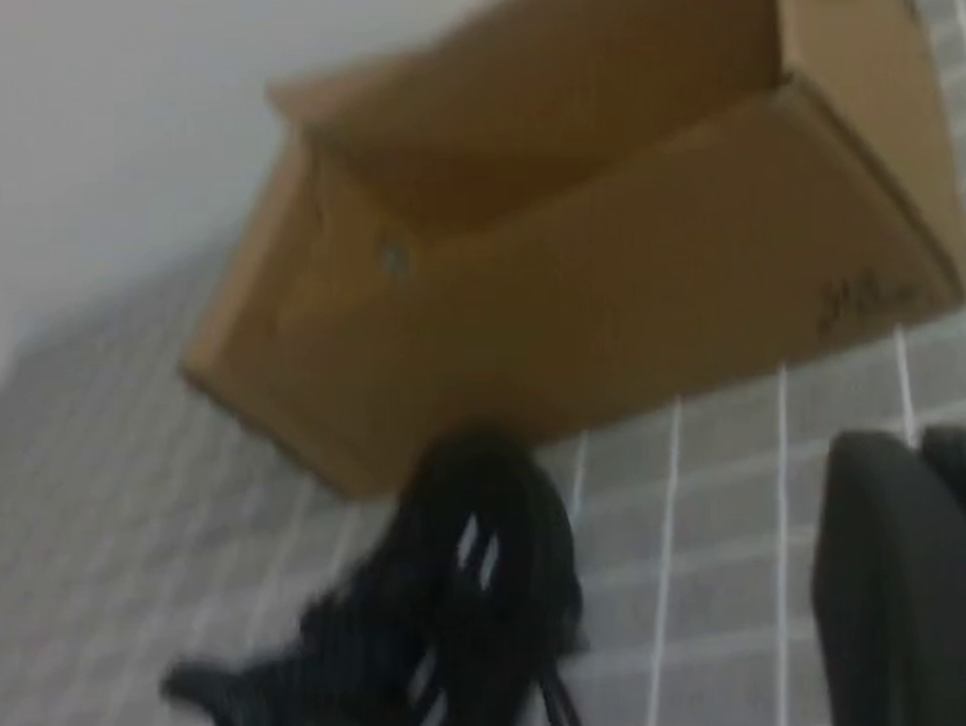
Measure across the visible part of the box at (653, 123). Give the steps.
True size ≈ 34.0 cm
Edge pixels: (234, 255), (927, 38)
Size in the image = √((927 − 234)² + (255 − 38)²) = 726 px
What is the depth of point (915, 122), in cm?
46.2
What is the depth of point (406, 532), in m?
0.520
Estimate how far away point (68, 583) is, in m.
0.751
